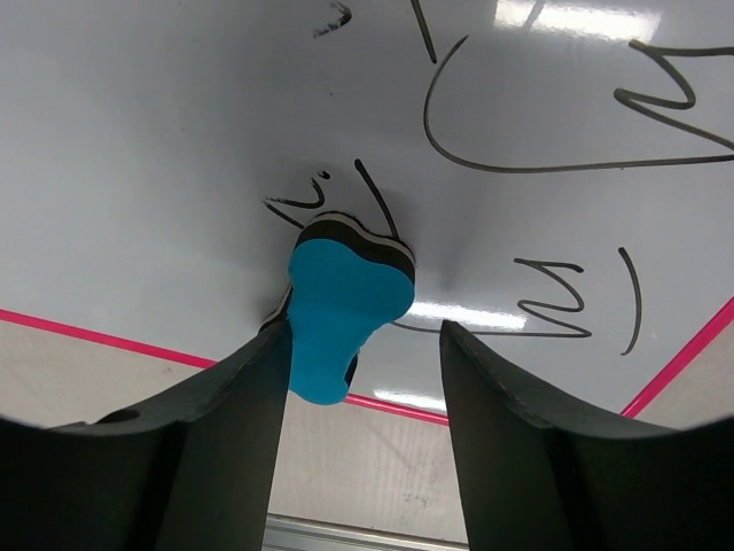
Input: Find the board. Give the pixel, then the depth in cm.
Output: (x=172, y=172), 14 centimeters
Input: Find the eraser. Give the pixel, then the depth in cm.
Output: (x=338, y=310), 14 centimeters
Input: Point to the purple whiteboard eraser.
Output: I don't see a purple whiteboard eraser.
